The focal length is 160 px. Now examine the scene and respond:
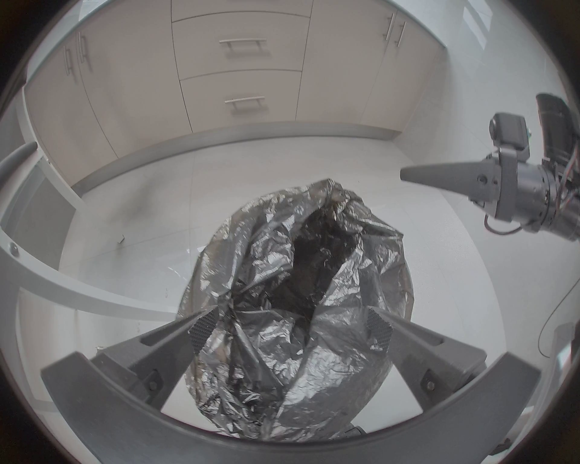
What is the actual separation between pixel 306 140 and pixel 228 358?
0.879 m

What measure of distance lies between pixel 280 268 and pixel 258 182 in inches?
18.84

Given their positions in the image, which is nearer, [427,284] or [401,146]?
[427,284]

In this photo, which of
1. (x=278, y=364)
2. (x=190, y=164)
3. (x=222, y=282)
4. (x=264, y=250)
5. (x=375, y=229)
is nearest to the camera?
(x=278, y=364)

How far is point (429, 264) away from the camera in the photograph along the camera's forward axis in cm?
45.6

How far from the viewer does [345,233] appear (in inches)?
7.95

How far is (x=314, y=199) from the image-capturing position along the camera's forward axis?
174 mm

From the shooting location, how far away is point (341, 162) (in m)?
0.676

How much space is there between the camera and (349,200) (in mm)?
200

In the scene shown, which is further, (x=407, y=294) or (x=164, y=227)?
(x=164, y=227)

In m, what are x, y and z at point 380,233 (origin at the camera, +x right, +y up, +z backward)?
(0.112, -0.001, -0.175)

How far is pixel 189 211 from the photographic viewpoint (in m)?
0.461

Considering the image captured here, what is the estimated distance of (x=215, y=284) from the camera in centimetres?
12.7

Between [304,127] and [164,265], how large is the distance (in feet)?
2.771

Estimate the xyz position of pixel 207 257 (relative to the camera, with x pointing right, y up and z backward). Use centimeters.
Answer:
(-8.0, -2.5, -14.0)

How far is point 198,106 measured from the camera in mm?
435

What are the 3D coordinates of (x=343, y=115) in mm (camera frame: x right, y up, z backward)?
(269, 594, -654)

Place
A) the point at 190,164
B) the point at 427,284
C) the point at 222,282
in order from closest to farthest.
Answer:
the point at 222,282 < the point at 427,284 < the point at 190,164

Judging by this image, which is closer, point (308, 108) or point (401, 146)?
point (308, 108)

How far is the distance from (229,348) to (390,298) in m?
0.163

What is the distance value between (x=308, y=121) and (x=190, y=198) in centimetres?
62.3

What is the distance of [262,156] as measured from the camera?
63.8cm

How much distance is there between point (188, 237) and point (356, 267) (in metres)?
0.453
